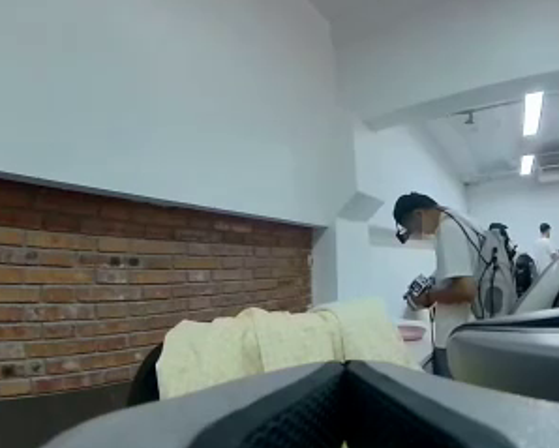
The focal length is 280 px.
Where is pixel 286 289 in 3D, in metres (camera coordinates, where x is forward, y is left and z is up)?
(1.632, -0.031, -0.381)

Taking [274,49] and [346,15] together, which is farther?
[346,15]

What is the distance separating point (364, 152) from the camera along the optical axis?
174.2cm

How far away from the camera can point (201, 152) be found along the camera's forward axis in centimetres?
116.3

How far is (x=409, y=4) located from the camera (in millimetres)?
1524

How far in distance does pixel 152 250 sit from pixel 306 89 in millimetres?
1290

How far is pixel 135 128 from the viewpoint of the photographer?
0.976m

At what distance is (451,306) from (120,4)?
1803mm

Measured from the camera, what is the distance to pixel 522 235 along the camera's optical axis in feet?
15.233

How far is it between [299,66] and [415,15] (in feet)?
2.868

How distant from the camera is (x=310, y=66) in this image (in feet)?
5.701

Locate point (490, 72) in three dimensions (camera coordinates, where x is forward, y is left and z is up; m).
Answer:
(1.182, -1.127, 0.878)

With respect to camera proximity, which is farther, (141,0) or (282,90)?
(282,90)

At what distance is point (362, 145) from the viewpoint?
1730 mm

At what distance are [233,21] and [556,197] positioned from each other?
263.01 inches

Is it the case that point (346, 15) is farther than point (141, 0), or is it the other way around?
point (346, 15)

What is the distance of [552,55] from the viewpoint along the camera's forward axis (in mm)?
929

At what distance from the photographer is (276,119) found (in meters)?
1.488

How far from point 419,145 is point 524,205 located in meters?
3.723

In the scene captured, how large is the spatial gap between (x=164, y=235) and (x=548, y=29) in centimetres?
222.2

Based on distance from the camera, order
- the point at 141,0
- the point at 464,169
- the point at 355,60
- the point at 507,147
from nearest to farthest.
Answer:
the point at 141,0 < the point at 355,60 < the point at 507,147 < the point at 464,169

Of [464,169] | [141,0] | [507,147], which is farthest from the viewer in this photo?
[464,169]

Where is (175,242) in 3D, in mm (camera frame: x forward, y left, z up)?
(1197, 438, -77)
